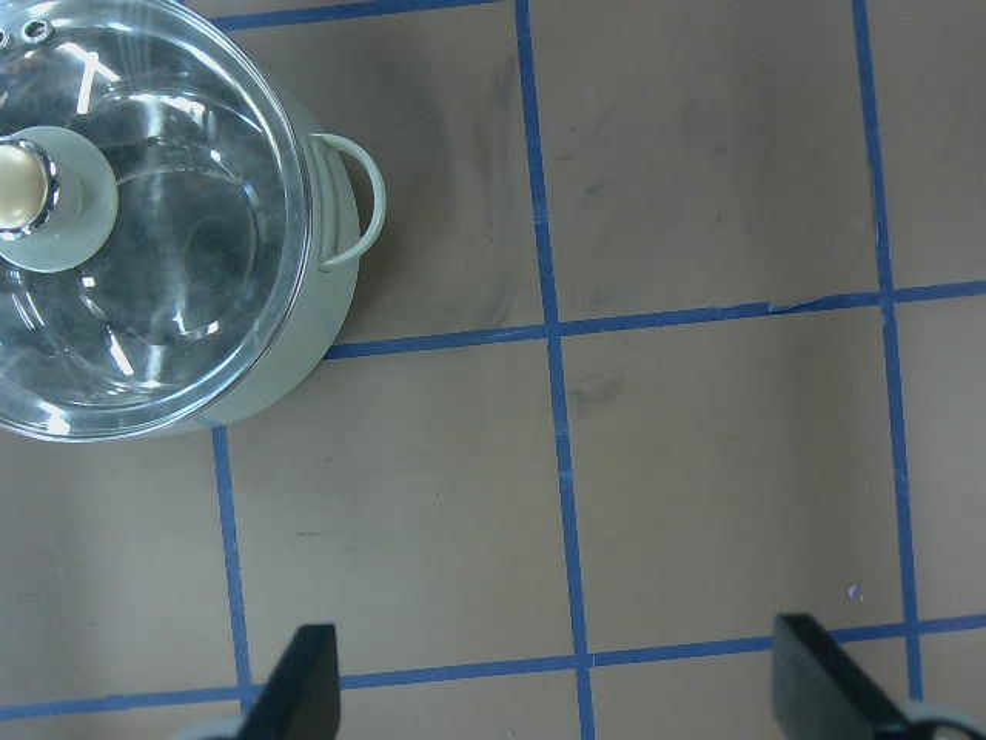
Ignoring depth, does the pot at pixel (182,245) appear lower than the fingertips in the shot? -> No.
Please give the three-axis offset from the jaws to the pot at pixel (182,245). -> 20.1 cm left, then 10.8 cm up, then 27.9 cm forward.
